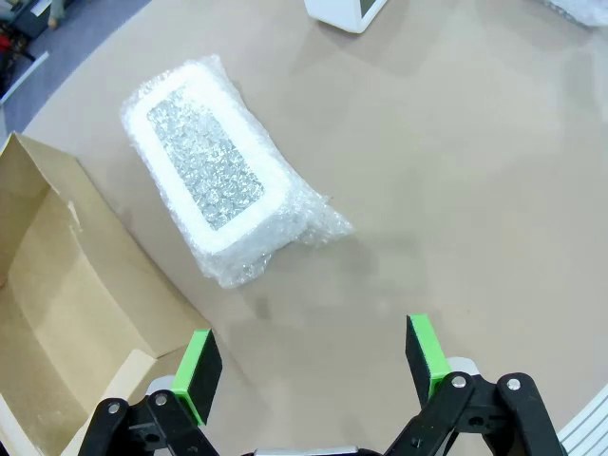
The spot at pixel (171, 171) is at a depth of 8.4 in.
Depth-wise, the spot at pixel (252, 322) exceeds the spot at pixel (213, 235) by 2.0 in.
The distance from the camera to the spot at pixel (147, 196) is 11.0 in.
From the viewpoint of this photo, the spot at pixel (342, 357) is 9.5 in away.
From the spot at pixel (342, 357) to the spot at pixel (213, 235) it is 5.0 in.
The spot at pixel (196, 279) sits 10.4 in from the camera.
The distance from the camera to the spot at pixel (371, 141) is 9.9 in.
